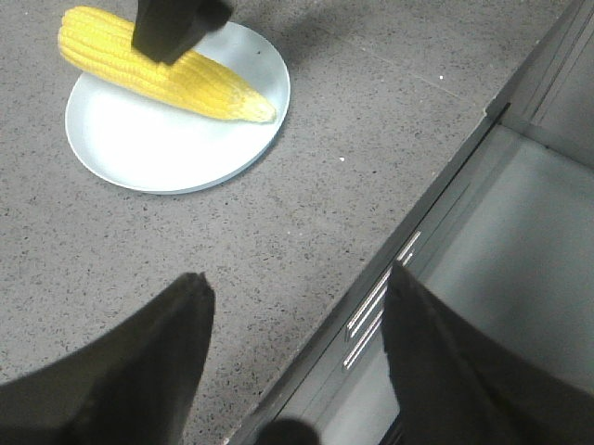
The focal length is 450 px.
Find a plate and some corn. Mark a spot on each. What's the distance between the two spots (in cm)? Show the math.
Plate: at (147, 146), depth ~ 37.1 cm
Corn: at (197, 83), depth ~ 35.0 cm
Difference in the image plane ~ 6.4 cm
Depth difference = 37.1 - 35.0 = 2.1 cm
Distance = sqrt(difference in the image plane**2 + depth difference**2) = sqrt(6.4**2 + 2.1**2) = 6.7 cm
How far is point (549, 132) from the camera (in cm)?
127.2
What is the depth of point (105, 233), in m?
0.34
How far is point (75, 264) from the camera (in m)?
0.33
